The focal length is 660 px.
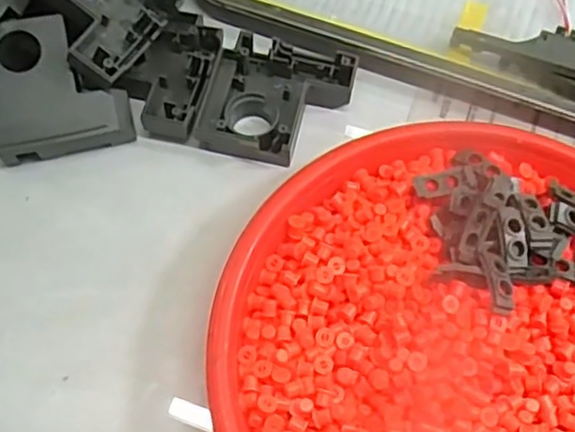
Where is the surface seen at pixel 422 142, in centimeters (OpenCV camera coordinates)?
(7.5, -4.1, 37.0)

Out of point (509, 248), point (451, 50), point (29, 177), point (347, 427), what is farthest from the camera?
point (451, 50)

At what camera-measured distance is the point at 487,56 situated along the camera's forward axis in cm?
42.5

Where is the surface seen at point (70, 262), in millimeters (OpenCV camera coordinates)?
(-118, 25, 363)

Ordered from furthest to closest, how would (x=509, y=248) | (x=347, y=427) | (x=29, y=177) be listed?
(x=29, y=177) → (x=509, y=248) → (x=347, y=427)

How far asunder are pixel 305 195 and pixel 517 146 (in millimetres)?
121

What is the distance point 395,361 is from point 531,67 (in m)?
0.218

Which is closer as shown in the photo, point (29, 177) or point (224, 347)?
point (224, 347)

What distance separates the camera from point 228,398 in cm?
29.6

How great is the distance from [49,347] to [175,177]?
0.381 ft

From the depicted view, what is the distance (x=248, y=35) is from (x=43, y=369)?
8.92 inches

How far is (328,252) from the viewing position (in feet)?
1.113

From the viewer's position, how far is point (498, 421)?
304 millimetres

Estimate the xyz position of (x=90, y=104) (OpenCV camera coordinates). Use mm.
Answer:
(-110, -63, 377)

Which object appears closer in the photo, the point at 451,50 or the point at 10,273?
the point at 10,273

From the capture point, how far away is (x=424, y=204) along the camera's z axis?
0.350 meters

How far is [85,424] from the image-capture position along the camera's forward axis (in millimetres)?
318

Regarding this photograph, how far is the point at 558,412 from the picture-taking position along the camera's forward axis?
307 mm

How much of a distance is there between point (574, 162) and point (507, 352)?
0.114m

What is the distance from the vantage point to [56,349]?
1.108 feet

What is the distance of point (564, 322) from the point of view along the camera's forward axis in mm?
329

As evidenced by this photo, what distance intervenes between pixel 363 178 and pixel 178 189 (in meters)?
0.106

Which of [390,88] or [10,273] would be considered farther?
[390,88]
